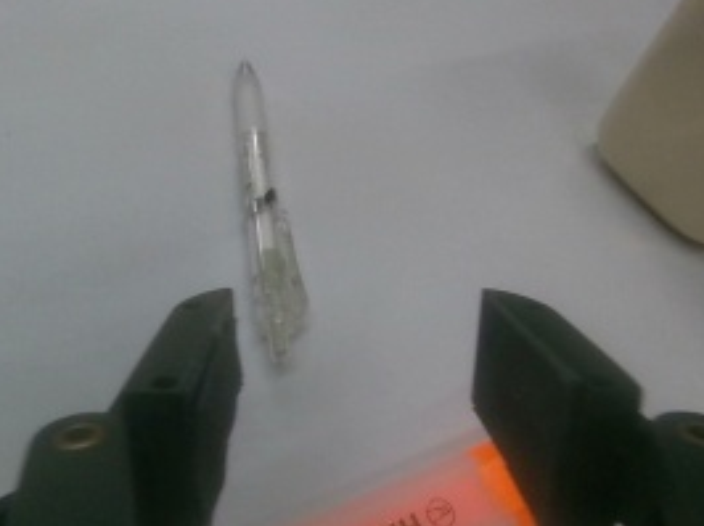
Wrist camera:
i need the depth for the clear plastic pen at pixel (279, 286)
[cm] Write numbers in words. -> Eighteen centimetres.
